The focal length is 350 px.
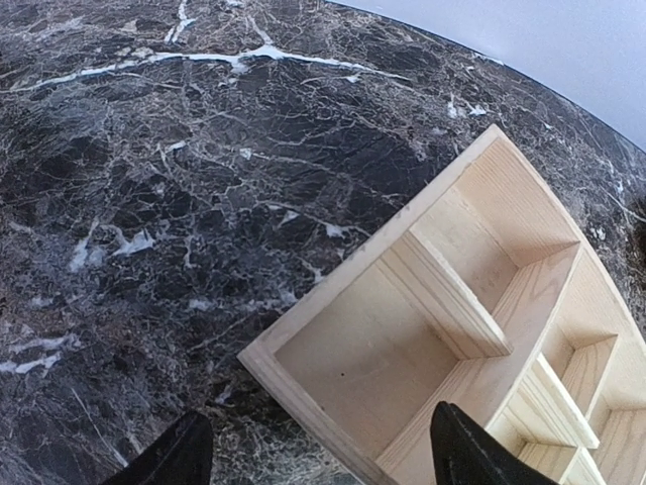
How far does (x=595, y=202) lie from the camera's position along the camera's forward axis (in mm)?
247

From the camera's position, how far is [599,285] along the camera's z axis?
5.74 inches

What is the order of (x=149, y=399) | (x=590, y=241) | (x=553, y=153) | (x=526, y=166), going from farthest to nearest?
(x=553, y=153) → (x=590, y=241) → (x=526, y=166) → (x=149, y=399)

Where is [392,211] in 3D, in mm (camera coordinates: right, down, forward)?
(42, -17, 183)

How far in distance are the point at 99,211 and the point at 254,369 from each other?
114 millimetres

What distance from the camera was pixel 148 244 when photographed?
0.147 metres

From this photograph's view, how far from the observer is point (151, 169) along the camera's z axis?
15.9 centimetres

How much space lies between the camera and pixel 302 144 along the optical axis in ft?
0.603

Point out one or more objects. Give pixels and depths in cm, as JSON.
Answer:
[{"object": "wooden tray", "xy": [474, 334], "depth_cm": 13.7}]

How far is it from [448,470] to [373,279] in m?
0.100

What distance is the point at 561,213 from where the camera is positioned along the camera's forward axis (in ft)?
0.479

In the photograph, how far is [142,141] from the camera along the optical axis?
0.533 feet

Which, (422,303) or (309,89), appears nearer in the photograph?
(422,303)

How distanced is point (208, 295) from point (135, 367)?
0.046 metres

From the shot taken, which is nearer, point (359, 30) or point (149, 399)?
point (149, 399)

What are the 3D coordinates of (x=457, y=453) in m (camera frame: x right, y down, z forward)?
(0.035, 0.052, 0.070)

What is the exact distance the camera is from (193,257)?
0.493ft

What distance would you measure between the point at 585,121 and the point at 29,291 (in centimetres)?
50.6
